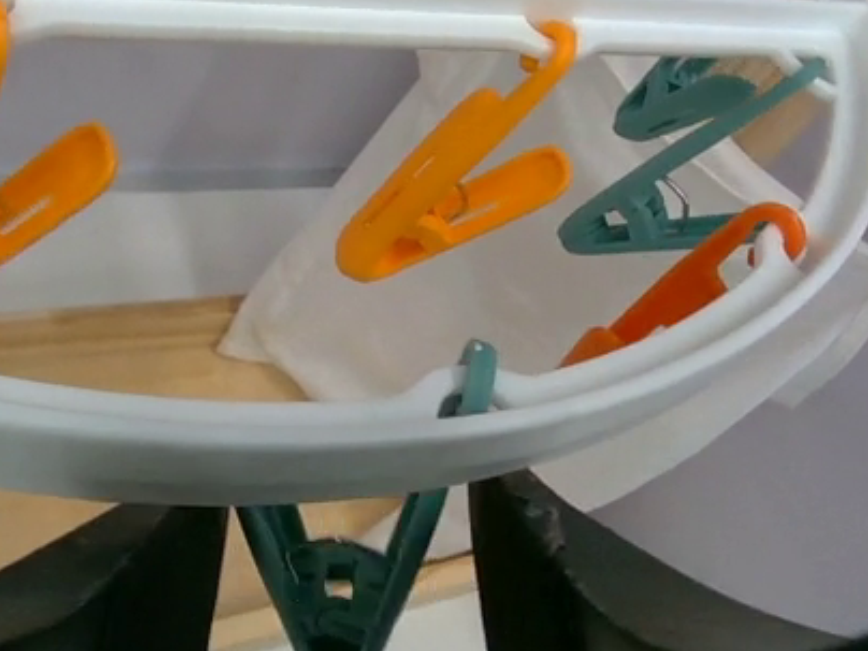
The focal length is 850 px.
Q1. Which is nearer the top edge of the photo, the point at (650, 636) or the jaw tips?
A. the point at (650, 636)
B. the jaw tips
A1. B.

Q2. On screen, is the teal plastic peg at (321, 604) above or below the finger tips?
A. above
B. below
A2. B.

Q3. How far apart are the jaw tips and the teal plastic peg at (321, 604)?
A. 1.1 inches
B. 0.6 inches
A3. A.

